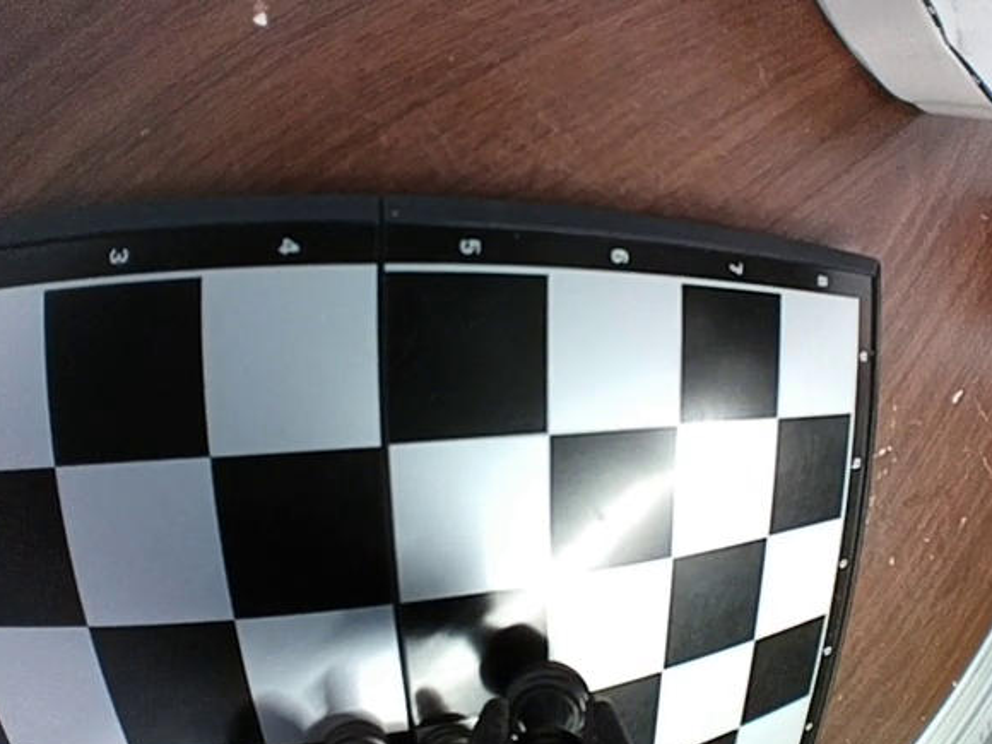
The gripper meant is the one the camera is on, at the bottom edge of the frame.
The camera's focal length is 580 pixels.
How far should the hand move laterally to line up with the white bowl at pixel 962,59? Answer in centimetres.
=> 12.7 cm to the right.
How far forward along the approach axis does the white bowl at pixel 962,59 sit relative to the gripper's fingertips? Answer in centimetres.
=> Approx. 9.4 cm.
